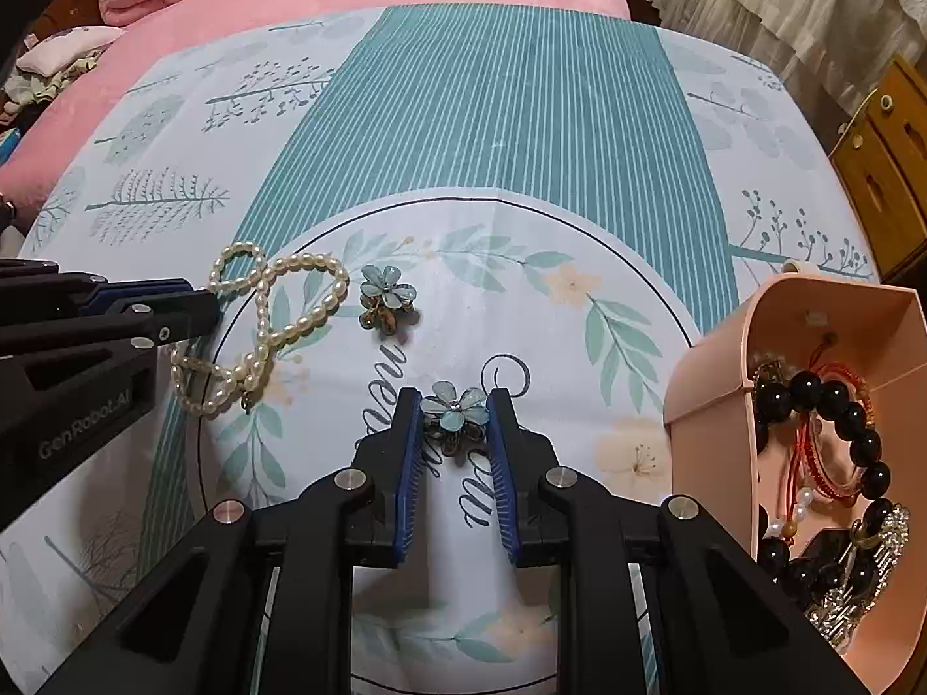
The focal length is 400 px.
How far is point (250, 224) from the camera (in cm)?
18.2
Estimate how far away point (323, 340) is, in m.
0.151
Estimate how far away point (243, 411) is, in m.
0.140
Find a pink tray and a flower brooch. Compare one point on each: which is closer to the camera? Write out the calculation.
Pink tray: pixel (718, 432), depth ≈ 9.3 cm
Flower brooch: pixel (385, 296), depth ≈ 14.2 cm
Compare the depths: 9.3 < 14.2
Closer: pink tray
